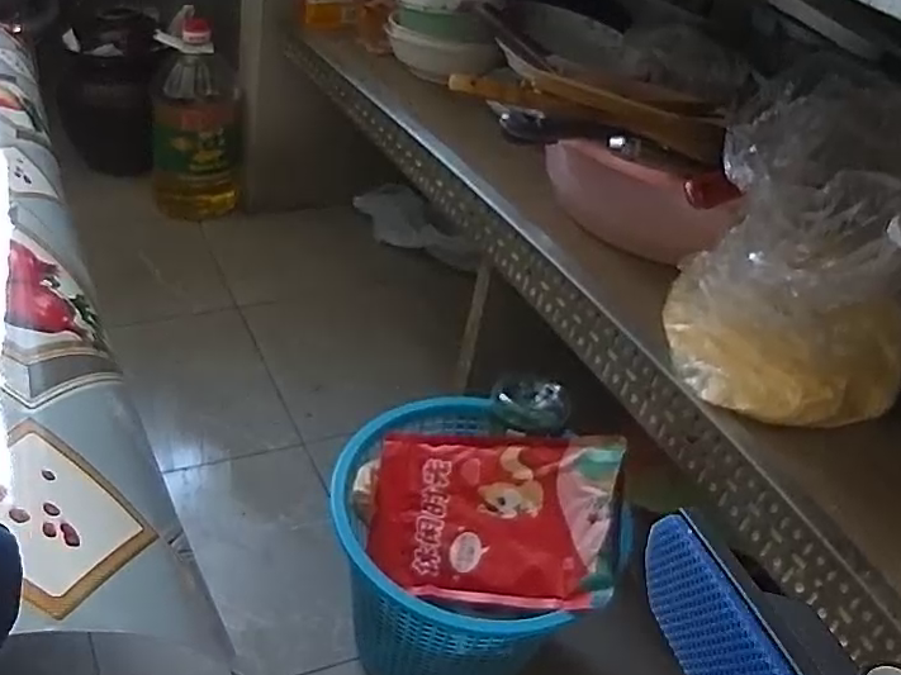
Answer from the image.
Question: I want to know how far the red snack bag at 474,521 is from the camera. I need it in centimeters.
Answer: Looks like 58.3 cm.

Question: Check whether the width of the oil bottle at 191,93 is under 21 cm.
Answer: yep

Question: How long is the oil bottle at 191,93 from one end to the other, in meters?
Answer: Approximately 0.350 m.

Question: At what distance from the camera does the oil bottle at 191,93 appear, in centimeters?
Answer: Roughly 122.2 cm from the viewpoint.

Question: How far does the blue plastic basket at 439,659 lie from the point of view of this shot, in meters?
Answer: Depth: 0.576 m.

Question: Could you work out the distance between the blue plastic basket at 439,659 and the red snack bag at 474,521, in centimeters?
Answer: approx 11.8 cm

